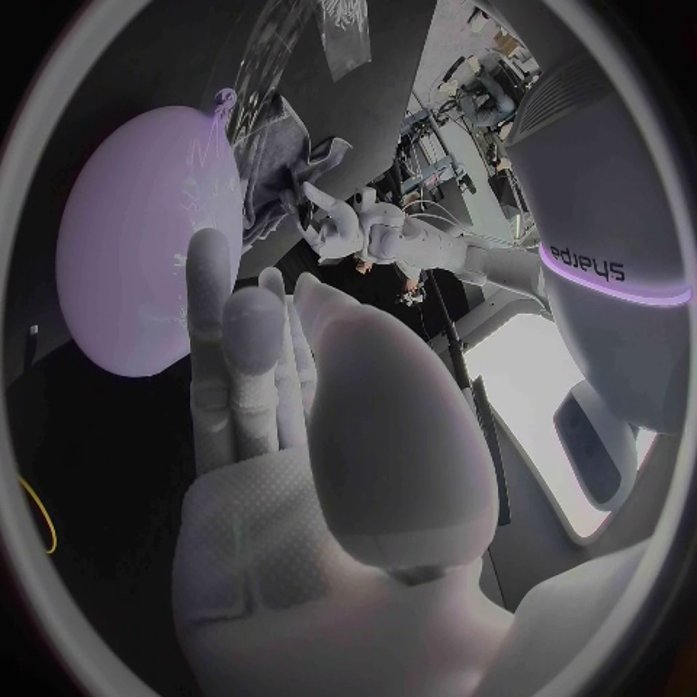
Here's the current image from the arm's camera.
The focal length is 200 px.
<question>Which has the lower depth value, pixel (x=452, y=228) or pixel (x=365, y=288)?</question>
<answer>Pixel (x=452, y=228).</answer>
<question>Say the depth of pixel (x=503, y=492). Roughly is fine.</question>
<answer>0.4 metres.</answer>
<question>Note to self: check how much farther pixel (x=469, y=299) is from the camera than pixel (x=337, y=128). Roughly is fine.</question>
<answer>2.6 metres.</answer>
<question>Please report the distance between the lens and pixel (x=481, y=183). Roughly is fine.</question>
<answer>2.2 metres.</answer>
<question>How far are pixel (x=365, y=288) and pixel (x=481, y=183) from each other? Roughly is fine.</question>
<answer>2.4 metres.</answer>
